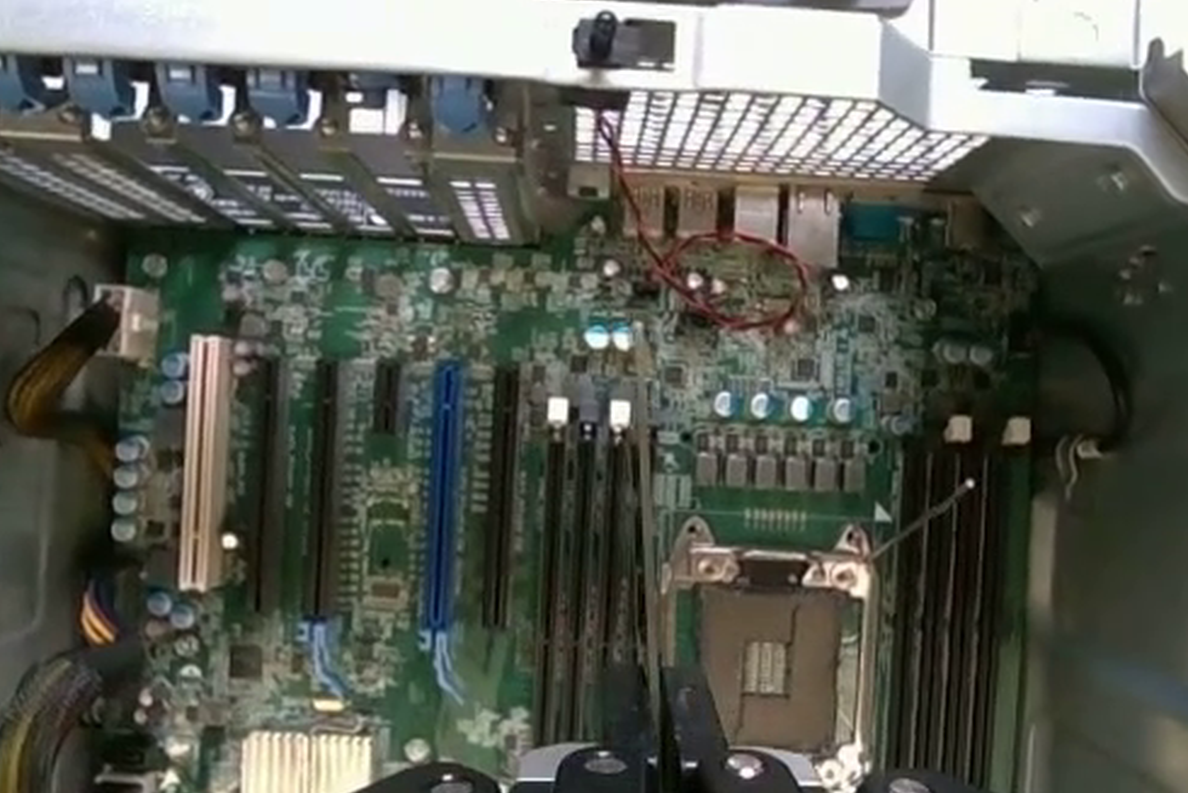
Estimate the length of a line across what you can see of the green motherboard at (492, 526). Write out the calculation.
Actual size ~ 28.1 cm
Edges: (122, 542), (919, 509)
Size in pixels = sqrt((919 - 122)**2 + (542 - 509)**2) = 798 px
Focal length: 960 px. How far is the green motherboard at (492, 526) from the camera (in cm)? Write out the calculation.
Distance from the camera = focal length * actual size / size in pixels = 960 * 28.1 / 798 = 33.8 cm
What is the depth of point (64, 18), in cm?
18.3
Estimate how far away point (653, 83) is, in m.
0.187
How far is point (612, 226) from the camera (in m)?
0.337
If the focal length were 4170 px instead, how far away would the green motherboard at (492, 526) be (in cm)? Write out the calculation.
Distance from the camera = focal length * actual size / size in pixels = 4170 * 28.1 / 798 = 146.8 cm
